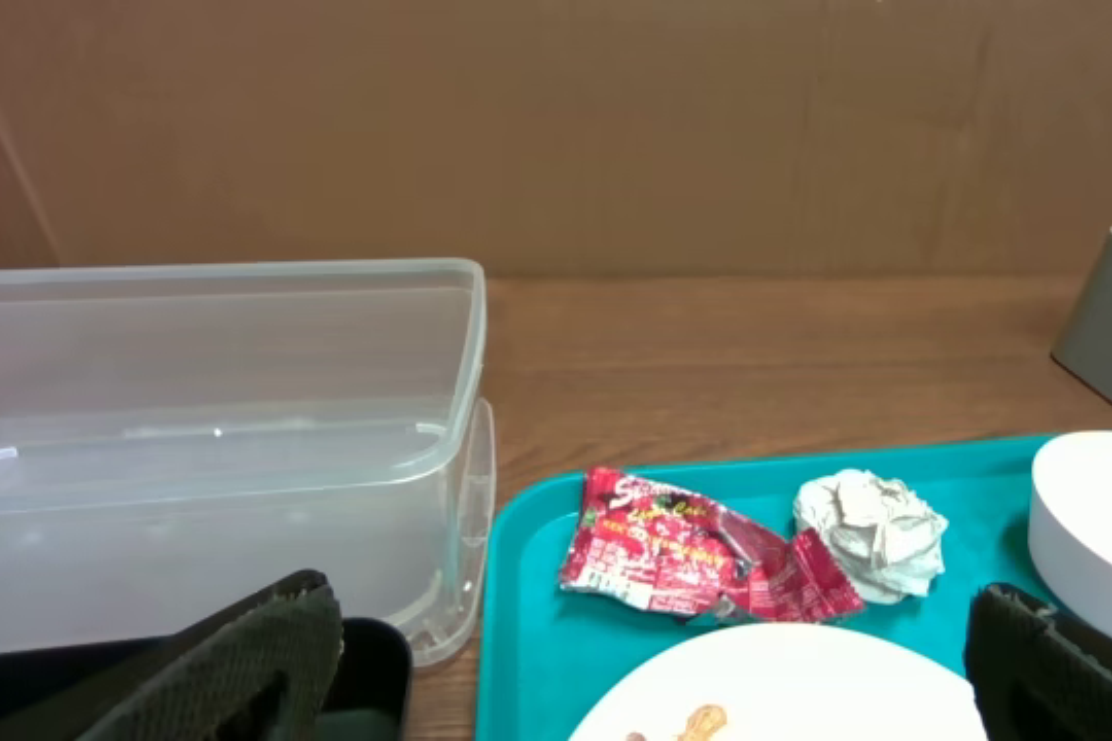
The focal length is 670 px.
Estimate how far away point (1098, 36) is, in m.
0.552
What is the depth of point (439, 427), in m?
0.402
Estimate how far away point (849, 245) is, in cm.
63.0
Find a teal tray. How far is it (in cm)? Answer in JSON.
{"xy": [567, 641], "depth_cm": 28.2}
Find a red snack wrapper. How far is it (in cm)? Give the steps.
Position in the image: (674, 554)
Endpoints: (578, 526), (861, 602)
Apparent span = √((861 - 578)² + (602 - 526)²) = 293 px
Actual span ≈ 12.6 cm
Distance = focal length × actual span / apparent span = 670 × 12.6 / 293 = 28.8 cm
